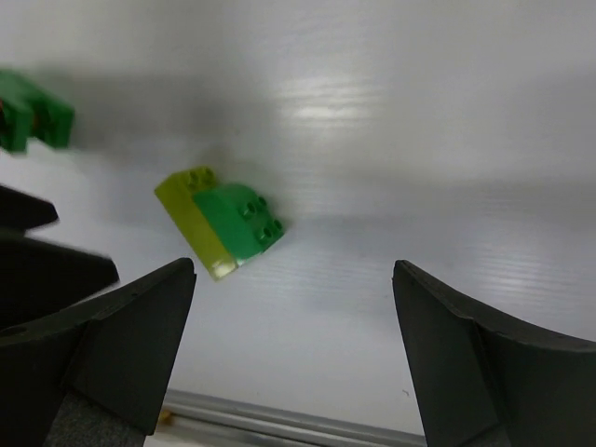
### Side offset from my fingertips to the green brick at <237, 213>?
1.2 in left

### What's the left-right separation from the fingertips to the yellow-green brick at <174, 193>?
2.6 in left

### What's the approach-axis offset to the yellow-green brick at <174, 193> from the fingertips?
2.3 in

